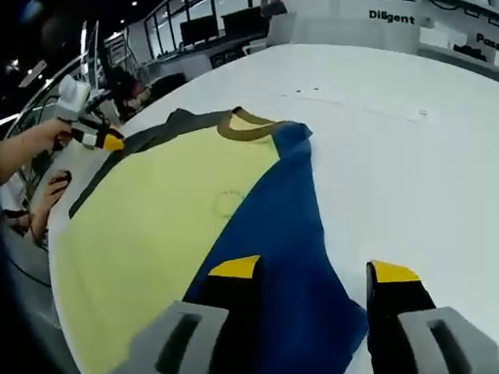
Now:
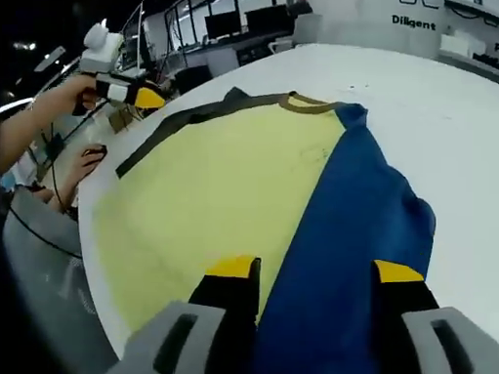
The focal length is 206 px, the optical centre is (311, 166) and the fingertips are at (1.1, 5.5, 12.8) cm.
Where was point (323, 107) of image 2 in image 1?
[262, 131]
